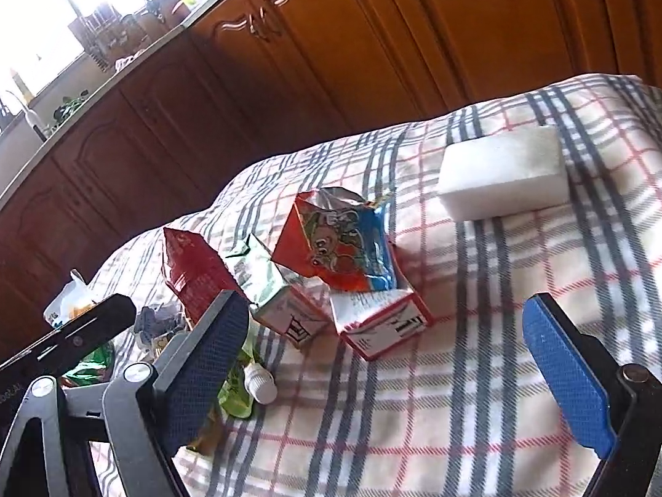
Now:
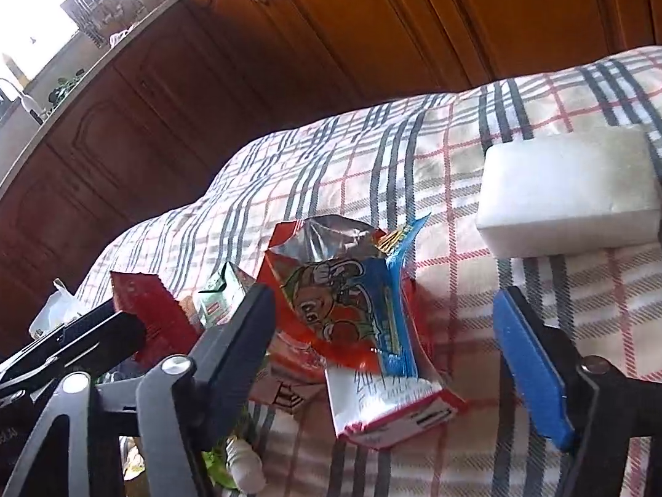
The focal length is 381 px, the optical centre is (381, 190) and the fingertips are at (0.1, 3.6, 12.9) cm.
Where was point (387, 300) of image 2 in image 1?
[375, 239]
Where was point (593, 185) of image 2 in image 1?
[517, 162]
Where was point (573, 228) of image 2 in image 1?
[505, 192]
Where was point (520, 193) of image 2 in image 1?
[466, 171]
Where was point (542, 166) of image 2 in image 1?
[482, 153]
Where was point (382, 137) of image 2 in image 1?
[372, 150]
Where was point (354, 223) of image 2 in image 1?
[352, 194]
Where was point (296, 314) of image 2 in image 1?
[312, 250]
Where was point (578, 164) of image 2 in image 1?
[508, 150]
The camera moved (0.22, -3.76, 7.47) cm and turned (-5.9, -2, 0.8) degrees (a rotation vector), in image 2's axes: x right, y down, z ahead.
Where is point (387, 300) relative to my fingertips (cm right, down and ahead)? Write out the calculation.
Match in image 1: (375, 239)
Lens distortion: small
With the camera's turn undone = (375, 239) rotated by (5.9, 2, -0.8) degrees = (389, 199)
Parallax in y = 199 − 300 = -101 px
Pixels from centre = 199 − 190 = 9 px
Depth = (focal length × move down − pixels from centre × move ahead) ÷ parallax = (381 × (-3.76) − 9 × 7.47) ÷ (-101) = (-1432.56 − 67.23) ÷ (-101) = -1499.79 ÷ (-101) = 14.8 cm
Right of the camera ≈ 0.2 cm
Down from the camera ≈ 4.5 cm
Offset = (right, down, depth) − fingertips = (0.2, 4.5, 14.8) − (0.1, 3.6, 12.9) = (0.1, 0.9, 1.9) cm
Between the fingers? no
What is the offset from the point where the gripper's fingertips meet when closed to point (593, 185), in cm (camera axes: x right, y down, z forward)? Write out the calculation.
Match in image 1: (517, 162)
Lens distortion: large, but it has little effect on this depth
With the camera's turn undone = (517, 162) rotated by (5.9, 2, -0.8) degrees = (533, 119)
Parallax in y = 119 − 185 = -66 px
Pixels from centre = 119 − 190 = -71 px
Depth = (focal length × move down − pixels from centre × move ahead) ÷ parallax = (381 × (-3.76) − (-71) × 7.47) ÷ (-66) = (-1432.56 − (-530.37)) ÷ (-66) = -902.19 ÷ (-66) = 13.7 cm
Right of the camera ≈ 8.6 cm
Down from the camera ≈ -0.2 cm
Offset = (right, down, depth) − fingertips = (8.6, -0.2, 13.7) − (0.1, 3.6, 12.9) = (8.5, -3.8, 0.8) cm
Between the fingers? no
